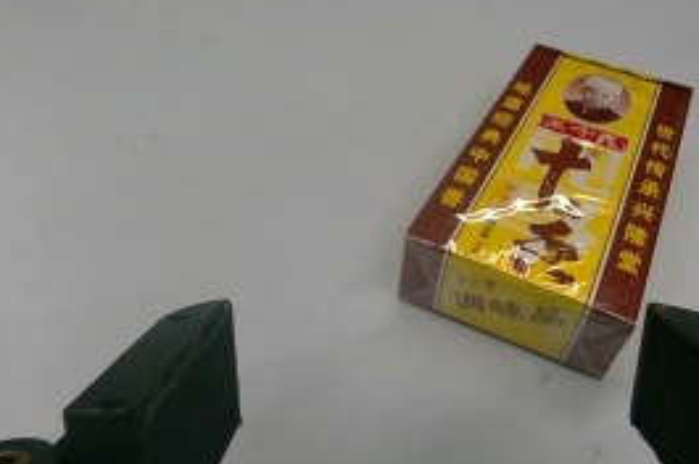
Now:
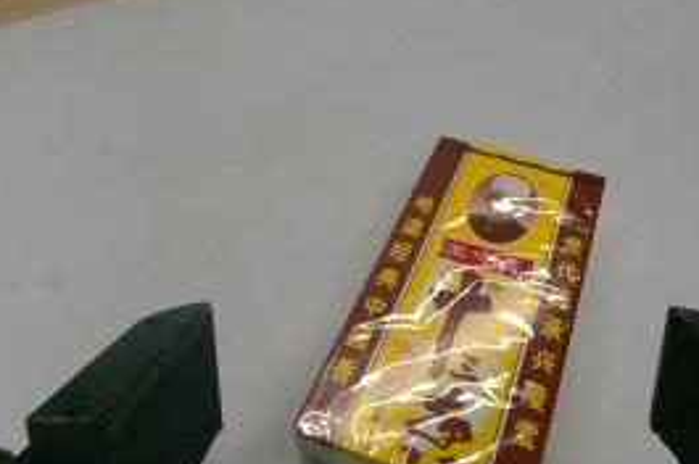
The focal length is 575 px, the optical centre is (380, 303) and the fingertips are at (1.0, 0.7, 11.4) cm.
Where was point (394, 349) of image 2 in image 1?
[500, 186]
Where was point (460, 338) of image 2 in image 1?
[562, 186]
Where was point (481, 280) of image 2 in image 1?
[579, 147]
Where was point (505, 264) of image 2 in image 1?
[602, 138]
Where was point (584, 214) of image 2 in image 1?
[674, 112]
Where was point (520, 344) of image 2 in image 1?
[620, 196]
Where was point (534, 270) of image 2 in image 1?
[629, 145]
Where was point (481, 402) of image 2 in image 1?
[586, 233]
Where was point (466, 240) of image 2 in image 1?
[564, 117]
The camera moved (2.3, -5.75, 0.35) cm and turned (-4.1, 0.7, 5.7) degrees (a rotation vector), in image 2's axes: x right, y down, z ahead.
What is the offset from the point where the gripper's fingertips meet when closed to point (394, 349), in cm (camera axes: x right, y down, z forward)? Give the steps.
In image 1: (500, 186)
Lens distortion: small
Without the rotation = (500, 186) rotated by (4.1, -0.7, -5.7) degrees = (480, 132)
Disparity in y = 132 − 349 = -217 px
Pixels from centre = 132 − 303 = -171 px
Depth = (focal length × move down − pixels from centre × move ahead) ÷ disparity = (575 × (-5.75) − (-171) × 0.35) ÷ (-217) = (-3306.25 − (-59.85)) ÷ (-217) = -3246.4 ÷ (-217) = 15.0 cm
Right of the camera = (x − centre x) × depth ÷ focal length = (394 − 380) × 15.0 ÷ 575 = 0.4 cm
Down from the camera = (y − centre y) × depth ÷ focal length = (349 − 303) × 15.0 ÷ 575 = 1.2 cm
From the fingertips = (right, down, depth) − fingertips = (0.4, 1.2, 15.0) − (1.0, 0.7, 11.4) = (-0.6, 0.5, 3.6) cm
Would closing now pinch that exact spot? no
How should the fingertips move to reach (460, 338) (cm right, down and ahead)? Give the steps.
In image 1: (562, 186)
Lens distortion: small
Without the rotation = (562, 186) rotated by (4.1, -0.7, -5.7) degrees = (543, 125)
Disparity in y = 125 − 338 = -213 px
Pixels from centre = 125 − 303 = -178 px
Depth = (focal length × move down − pixels from centre × move ahead) ÷ disparity = (575 × (-5.75) − (-178) × 0.35) ÷ (-213) = (-3306.25 − (-62.3)) ÷ (-213) = -3243.95 ÷ (-213) = 15.2 cm
Right of the camera = (x − centre x) × depth ÷ focal length = (460 − 380) × 15.2 ÷ 575 = 2.1 cm
Down from the camera = (y − centre y) × depth ÷ focal length = (338 − 303) × 15.2 ÷ 575 = 0.9 cm
From the fingertips = (right, down, depth) − fingertips = (2.1, 0.9, 15.2) − (1.0, 0.7, 11.4) = (1.1, 0.2, 3.8) cm
Would closing now pinch that exact spot? no
